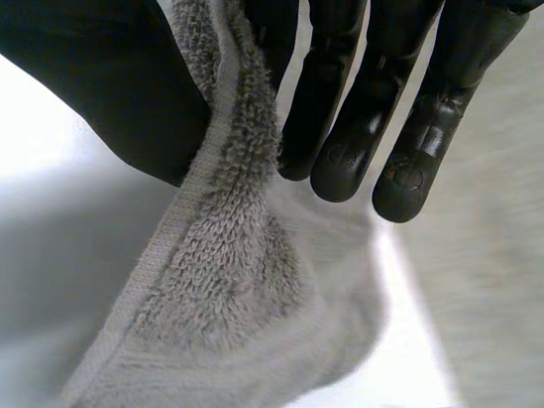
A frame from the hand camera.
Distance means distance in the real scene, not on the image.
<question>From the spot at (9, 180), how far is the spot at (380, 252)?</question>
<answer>477 millimetres</answer>
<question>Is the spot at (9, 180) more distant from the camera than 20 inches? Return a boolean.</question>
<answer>false</answer>
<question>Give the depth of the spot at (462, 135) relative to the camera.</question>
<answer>580 millimetres</answer>
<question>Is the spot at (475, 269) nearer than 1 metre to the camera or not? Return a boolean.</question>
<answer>true</answer>
